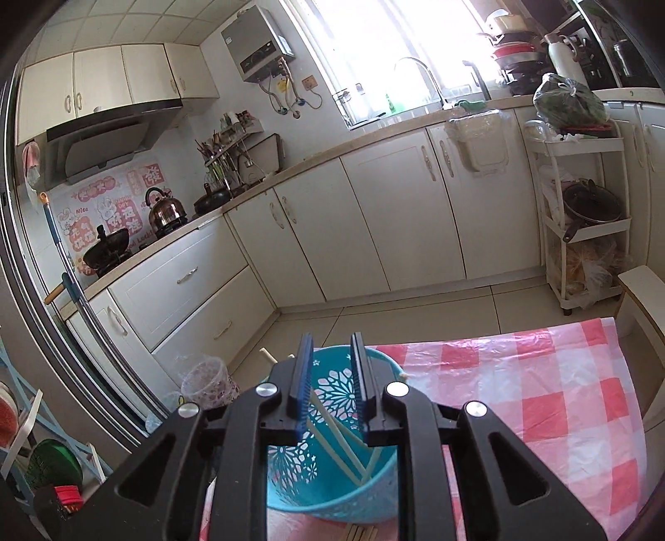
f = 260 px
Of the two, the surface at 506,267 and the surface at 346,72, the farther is the surface at 346,72.
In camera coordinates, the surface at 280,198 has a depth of 116.6 cm.
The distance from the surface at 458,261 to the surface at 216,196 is 139.3 cm.
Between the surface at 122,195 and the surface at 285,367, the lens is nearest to the surface at 285,367.
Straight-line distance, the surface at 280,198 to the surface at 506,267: 108.3 cm.
